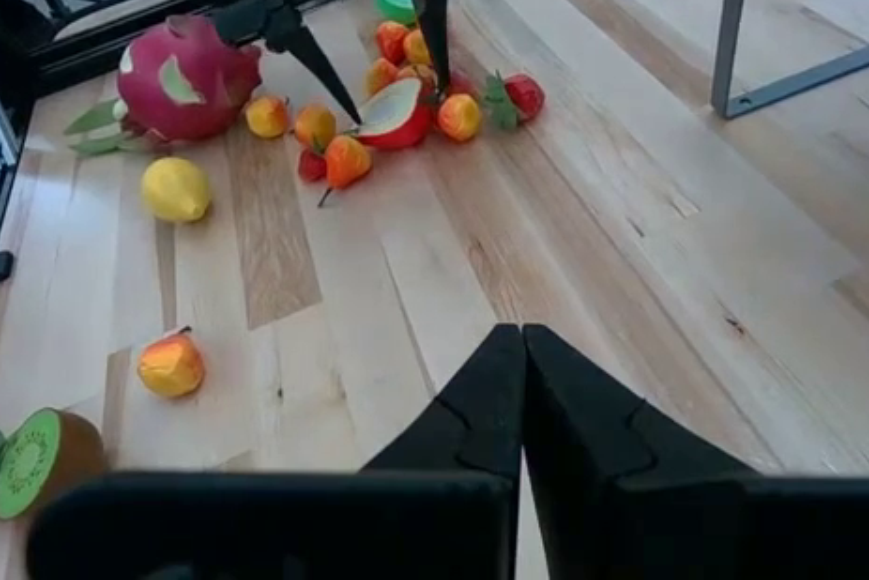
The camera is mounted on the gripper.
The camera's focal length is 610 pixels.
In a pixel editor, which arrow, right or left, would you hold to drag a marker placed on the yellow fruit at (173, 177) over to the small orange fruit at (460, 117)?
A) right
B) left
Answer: A
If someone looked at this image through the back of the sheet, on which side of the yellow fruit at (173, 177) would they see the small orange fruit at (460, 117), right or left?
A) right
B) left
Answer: B
